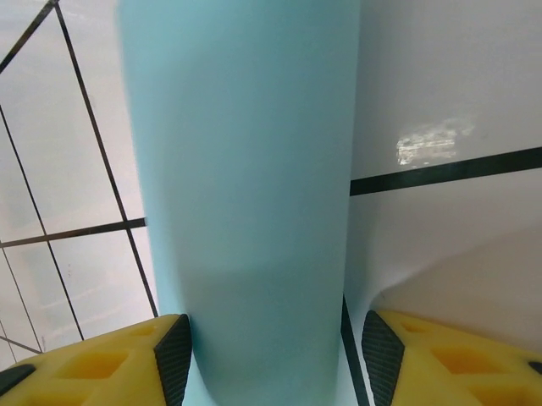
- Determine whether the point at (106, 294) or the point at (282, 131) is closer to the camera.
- the point at (282, 131)
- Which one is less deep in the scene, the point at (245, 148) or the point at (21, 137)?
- the point at (245, 148)
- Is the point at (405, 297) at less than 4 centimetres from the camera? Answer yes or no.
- no
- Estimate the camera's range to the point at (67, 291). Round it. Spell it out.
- twenty-two centimetres
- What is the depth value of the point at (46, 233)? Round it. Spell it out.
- twenty-one centimetres
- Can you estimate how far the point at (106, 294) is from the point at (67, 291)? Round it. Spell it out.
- five centimetres
